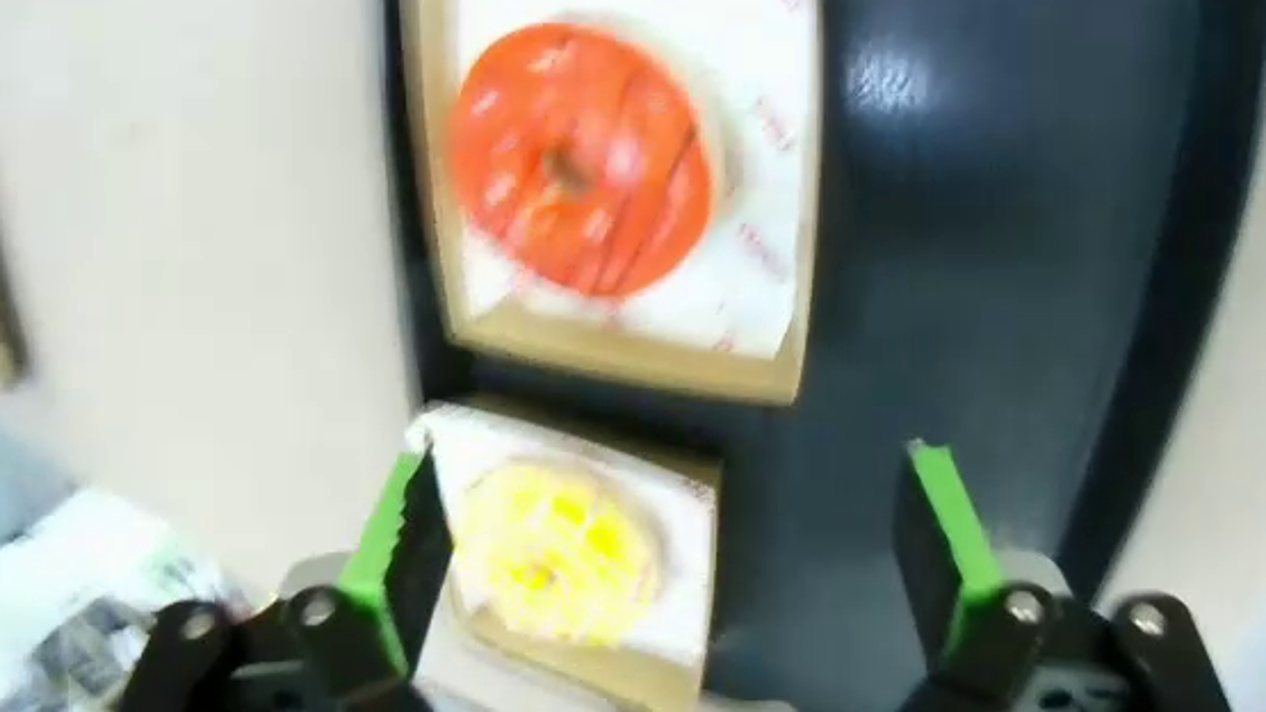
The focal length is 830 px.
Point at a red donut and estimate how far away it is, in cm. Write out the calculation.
Location: (580, 160)
Edge pixels: (471, 66), (688, 250)
Apparent size = sqrt((688 - 471)^2 + (250 - 66)^2) = 285 px
Real size: about 9.2 cm
Distance from the camera = focal length * real size / apparent size = 830 * 9.2 / 285 = 26.8 cm
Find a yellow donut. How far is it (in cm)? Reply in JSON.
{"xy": [544, 548], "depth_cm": 32.5}
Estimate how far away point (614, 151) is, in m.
0.25
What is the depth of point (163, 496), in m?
0.55
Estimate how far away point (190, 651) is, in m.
0.08
